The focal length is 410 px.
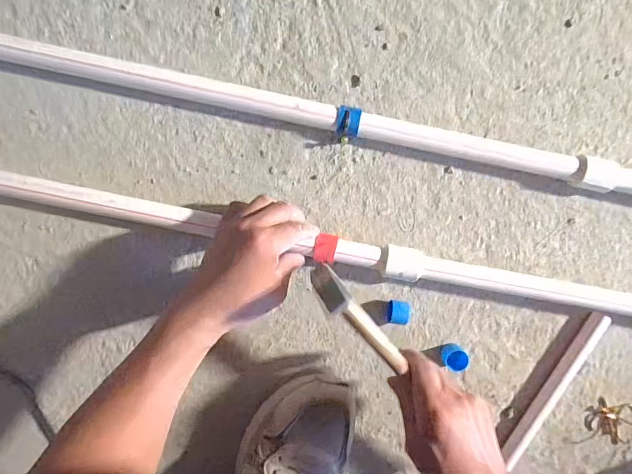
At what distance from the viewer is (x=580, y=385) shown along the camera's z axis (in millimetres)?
502

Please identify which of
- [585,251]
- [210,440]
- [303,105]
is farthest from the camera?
[210,440]

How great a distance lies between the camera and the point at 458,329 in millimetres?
485

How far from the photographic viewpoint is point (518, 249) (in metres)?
0.47

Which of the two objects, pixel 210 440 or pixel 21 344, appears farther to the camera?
pixel 210 440

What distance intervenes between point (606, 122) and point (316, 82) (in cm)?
33.9

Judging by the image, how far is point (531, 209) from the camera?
470mm

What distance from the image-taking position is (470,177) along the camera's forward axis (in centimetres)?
46.2

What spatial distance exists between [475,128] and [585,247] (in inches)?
7.81

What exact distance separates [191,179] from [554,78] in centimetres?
42.3

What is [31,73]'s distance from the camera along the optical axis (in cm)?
43.6

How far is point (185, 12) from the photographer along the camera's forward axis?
0.43 meters

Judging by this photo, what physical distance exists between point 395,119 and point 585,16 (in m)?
0.24

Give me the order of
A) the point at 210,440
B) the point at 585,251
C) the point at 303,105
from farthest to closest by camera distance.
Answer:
1. the point at 210,440
2. the point at 585,251
3. the point at 303,105

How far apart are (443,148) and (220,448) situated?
468 mm

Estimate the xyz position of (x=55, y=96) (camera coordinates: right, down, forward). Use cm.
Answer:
(-27.5, -14.9, 43.9)

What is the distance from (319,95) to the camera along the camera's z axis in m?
0.45

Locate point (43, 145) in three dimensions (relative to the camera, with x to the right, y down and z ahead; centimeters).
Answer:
(-29.2, -9.8, 44.5)

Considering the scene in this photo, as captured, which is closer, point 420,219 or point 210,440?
point 420,219

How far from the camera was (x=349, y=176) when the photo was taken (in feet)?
1.50

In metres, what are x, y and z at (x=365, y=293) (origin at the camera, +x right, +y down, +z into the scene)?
(0.058, 0.066, 0.471)

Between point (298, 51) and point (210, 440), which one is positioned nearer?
point (298, 51)

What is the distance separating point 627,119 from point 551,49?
123 millimetres
